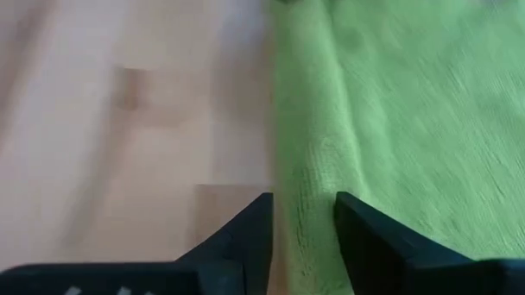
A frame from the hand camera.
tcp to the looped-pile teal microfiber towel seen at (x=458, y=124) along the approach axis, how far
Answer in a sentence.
The along-axis distance from the fingertips to the looped-pile teal microfiber towel seen at (x=458, y=124) works out to 5.8 cm.
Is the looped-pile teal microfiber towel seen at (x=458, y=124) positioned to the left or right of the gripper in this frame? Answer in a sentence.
The lateral correction needed for the looped-pile teal microfiber towel seen at (x=458, y=124) is to the right.
